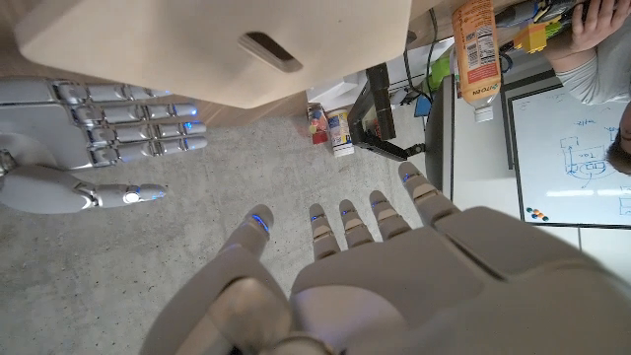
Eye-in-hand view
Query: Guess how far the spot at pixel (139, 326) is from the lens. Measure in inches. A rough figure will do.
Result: Roughly 24in.
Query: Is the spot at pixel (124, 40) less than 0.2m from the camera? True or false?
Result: true
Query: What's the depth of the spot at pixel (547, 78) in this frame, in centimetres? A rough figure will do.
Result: I'd estimate 128cm.
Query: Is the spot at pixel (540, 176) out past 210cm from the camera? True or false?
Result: false
